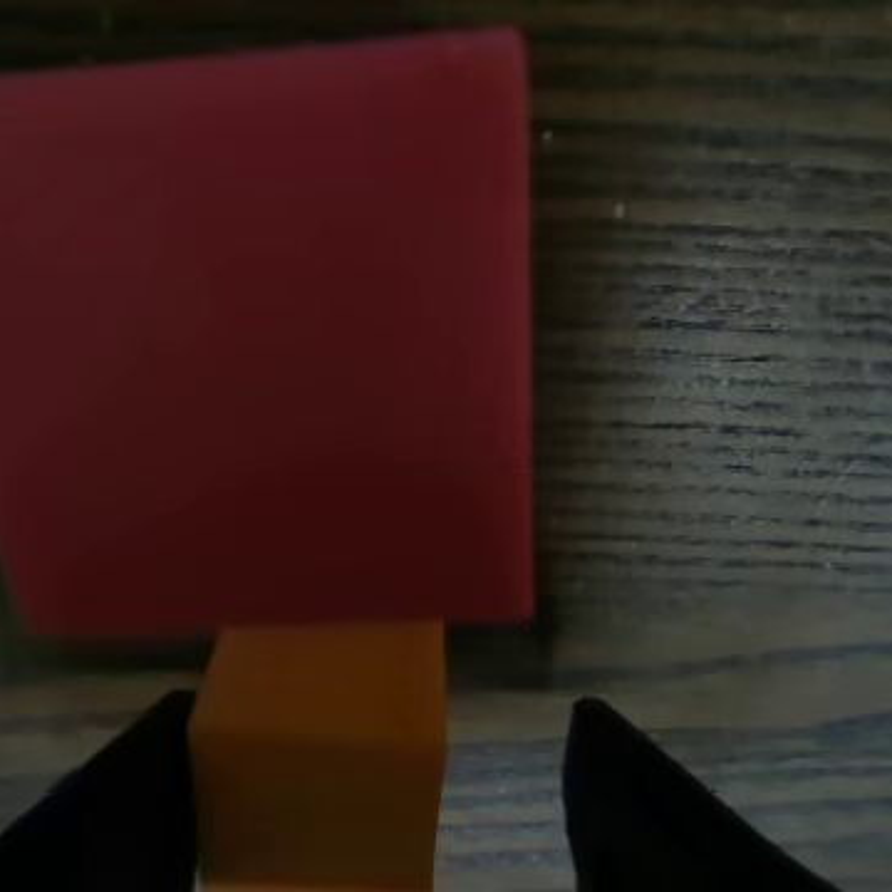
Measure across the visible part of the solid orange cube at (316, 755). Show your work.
Actual size ≈ 2.6 cm
Edge pixels: (192, 755), (444, 755)
Size in the image = 444 - 192 = 252 px
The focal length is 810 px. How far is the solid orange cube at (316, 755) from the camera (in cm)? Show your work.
Distance = focal length · actual size / size in the image = 810 · 2.6 / 252 = 8.4 cm
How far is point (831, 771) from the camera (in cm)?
11.2
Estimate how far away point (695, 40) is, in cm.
7.4
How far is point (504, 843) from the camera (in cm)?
12.1
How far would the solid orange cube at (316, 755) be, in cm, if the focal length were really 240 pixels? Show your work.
Distance = focal length · actual size / size in the image = 240 · 2.6 / 252 = 2.5 cm
